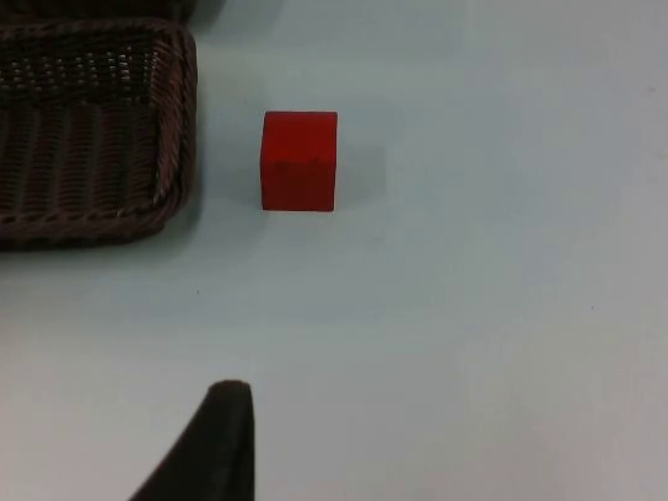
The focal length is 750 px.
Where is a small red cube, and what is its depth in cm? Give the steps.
Position in the image: (300, 139)
Edges: (297, 211), (299, 114)
Span in the image = √((299 - 297)² + (211 - 114)²) = 97 px
Actual span ≈ 6.5 cm
Depth = focal length · actual span / span in the image = 750 · 6.5 / 97 = 50.3 cm
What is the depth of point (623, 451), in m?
0.395
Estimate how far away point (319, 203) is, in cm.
50.2
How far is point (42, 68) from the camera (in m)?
0.562
